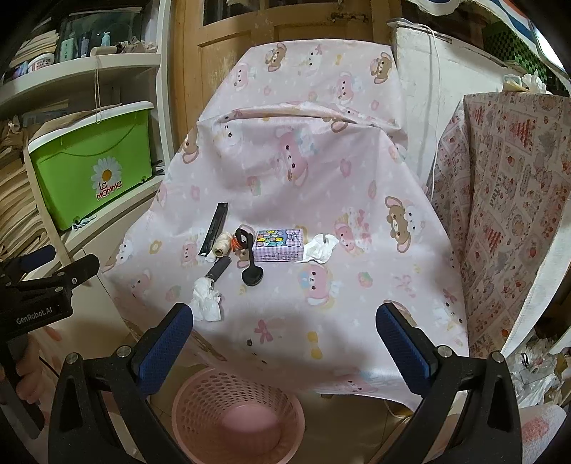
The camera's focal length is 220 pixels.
- viewer distance to the pink perforated basket: 43.3 centimeters
- purple patterned box in frame: Y
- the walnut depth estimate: no walnut in this image
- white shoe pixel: can't see any white shoe
- true distance the dark cylinder at [220, 268] to the surface at [212, 192]: 14.4 centimeters
- Distance (the black spoon at [252, 275], the surface at [422, 300]): 23.7 centimeters
